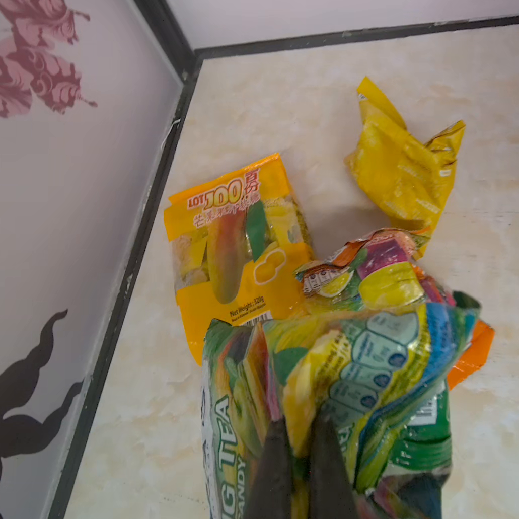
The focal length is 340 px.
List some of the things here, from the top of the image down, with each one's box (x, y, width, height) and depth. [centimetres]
- yellow mango candy packet: [346, 77, 120, 177]; 30.0 cm
- yellow mango candy packet: [164, 154, 150, 211]; 31.4 cm

